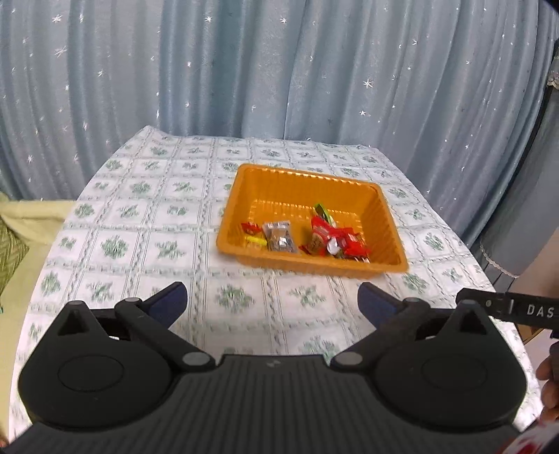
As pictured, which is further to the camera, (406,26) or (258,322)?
(406,26)

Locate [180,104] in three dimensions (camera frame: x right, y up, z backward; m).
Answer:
(-0.277, 0.352, -0.695)

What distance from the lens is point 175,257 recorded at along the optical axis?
0.380 metres

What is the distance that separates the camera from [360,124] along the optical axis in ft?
2.580

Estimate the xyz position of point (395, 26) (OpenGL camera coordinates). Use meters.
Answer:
(0.374, 0.590, -0.557)

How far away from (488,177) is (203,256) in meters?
1.384

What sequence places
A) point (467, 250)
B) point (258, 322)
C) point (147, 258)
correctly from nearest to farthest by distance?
point (258, 322) → point (147, 258) → point (467, 250)

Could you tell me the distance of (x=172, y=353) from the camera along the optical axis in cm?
6.2

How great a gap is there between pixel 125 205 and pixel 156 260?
15.9 centimetres

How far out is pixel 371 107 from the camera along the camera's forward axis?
741 mm

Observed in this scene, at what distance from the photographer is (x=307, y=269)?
0.370 metres

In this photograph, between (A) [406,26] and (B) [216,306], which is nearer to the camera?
(B) [216,306]

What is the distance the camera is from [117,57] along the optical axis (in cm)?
54.2

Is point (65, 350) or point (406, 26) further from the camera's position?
point (406, 26)

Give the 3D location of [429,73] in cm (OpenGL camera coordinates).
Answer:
(57.8, 54.0, -71.5)

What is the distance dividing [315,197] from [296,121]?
0.383 metres

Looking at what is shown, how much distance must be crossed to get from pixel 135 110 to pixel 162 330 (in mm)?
798

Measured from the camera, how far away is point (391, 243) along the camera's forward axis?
1.252ft

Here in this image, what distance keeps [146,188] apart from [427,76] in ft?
3.210

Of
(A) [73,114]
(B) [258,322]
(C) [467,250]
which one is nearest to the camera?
(B) [258,322]

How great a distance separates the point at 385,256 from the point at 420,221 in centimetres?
20.8

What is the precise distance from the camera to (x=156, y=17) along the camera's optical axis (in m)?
0.492

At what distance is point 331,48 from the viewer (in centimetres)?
64.9
